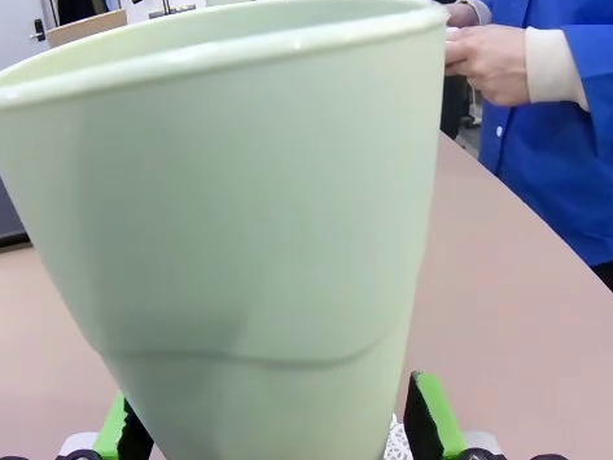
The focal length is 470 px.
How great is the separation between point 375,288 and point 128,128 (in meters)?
0.04

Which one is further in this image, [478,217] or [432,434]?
[478,217]

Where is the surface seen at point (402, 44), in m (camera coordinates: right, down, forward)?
(0.012, -0.022, 0.052)

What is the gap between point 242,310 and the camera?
0.07 m

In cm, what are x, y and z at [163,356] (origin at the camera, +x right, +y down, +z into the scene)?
(-2.3, 2.0, 7.1)

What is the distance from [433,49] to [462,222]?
0.27m

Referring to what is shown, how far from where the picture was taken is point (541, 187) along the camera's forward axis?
0.50 meters

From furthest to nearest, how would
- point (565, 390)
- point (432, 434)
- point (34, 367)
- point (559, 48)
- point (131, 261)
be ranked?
point (559, 48), point (34, 367), point (565, 390), point (432, 434), point (131, 261)

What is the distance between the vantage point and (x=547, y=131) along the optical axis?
47.5cm

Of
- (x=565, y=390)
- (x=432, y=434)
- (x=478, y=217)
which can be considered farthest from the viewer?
(x=478, y=217)

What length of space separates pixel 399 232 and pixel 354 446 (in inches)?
2.12

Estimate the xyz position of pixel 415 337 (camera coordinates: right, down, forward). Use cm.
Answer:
(5.4, 5.3, 22.4)

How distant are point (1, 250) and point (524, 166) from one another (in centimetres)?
55.6

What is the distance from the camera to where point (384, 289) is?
0.239ft

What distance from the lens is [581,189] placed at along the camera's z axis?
0.45 metres

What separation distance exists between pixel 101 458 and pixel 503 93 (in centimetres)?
46.1

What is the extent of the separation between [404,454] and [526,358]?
0.263 ft

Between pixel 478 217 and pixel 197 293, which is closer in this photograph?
pixel 197 293

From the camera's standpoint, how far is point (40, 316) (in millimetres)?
261

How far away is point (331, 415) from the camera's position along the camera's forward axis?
8.4cm

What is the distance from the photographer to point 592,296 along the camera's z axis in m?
0.23

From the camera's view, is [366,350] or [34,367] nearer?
[366,350]

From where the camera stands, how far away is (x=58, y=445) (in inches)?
7.02
